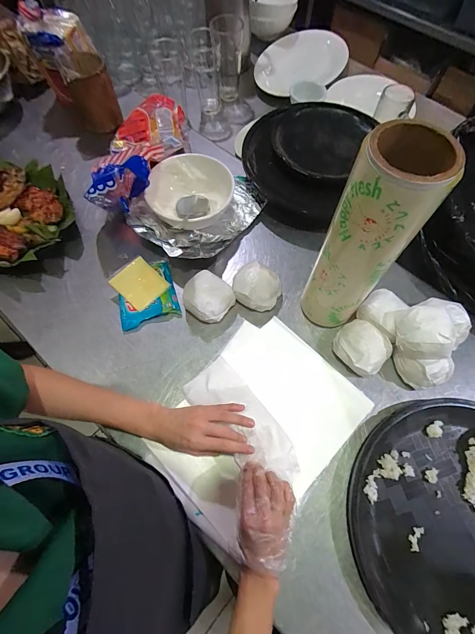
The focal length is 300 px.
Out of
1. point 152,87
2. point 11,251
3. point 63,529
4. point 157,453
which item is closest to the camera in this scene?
point 63,529

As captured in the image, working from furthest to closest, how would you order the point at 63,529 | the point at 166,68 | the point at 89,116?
the point at 166,68
the point at 89,116
the point at 63,529

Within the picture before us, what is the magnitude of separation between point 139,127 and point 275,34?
2.447 ft

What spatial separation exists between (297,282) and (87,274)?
1.362 ft

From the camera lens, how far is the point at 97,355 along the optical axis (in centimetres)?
54.8

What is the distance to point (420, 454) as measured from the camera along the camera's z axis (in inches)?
18.00

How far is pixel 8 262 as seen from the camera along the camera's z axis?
0.572 metres

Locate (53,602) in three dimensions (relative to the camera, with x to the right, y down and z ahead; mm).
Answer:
(-93, 145, 149)

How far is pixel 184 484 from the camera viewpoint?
437 mm

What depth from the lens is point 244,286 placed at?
0.531 m

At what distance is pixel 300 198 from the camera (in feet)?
2.222

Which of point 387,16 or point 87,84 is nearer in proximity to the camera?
point 87,84

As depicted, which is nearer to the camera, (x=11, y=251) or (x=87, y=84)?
(x=11, y=251)

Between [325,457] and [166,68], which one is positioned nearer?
[325,457]

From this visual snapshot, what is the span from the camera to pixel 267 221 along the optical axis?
0.678 meters

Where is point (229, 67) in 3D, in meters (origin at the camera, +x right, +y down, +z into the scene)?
(-0.023, -0.735, 0.923)

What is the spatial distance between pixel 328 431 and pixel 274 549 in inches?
7.41

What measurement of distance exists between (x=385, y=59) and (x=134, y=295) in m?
2.326

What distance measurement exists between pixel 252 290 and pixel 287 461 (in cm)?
27.8

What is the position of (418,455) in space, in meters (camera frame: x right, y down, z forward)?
(0.282, 0.217, 0.457)

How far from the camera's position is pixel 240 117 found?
3.020 ft

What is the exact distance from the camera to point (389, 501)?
17.08 inches

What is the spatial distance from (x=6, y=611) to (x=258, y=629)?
12.15 inches
